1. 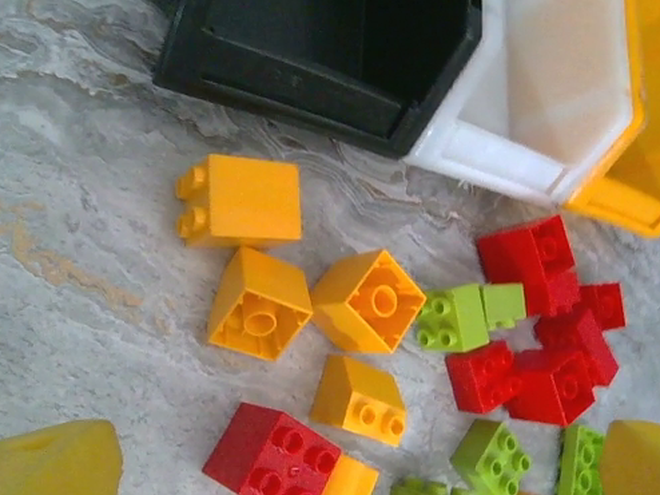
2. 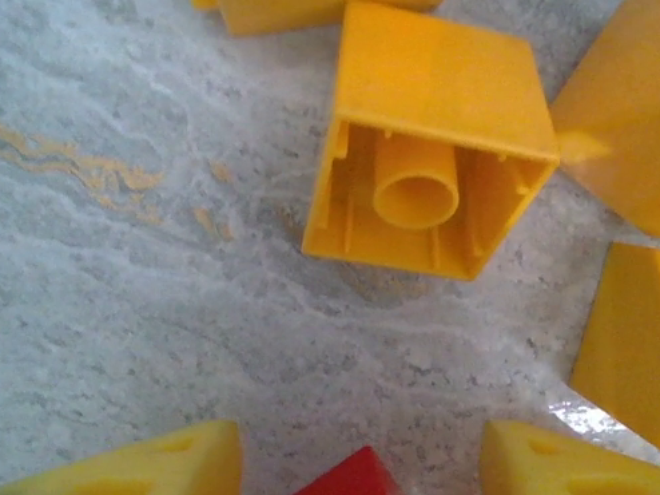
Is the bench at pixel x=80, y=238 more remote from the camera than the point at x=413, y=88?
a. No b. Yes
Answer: b. Yes
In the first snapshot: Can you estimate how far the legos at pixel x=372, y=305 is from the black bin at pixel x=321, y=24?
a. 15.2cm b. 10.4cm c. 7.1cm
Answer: a. 15.2cm
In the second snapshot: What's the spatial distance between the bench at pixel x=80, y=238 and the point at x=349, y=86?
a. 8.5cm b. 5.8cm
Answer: b. 5.8cm
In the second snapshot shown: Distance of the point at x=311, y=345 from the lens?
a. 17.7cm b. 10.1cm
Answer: b. 10.1cm
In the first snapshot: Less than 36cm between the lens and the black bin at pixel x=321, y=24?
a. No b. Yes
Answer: b. Yes
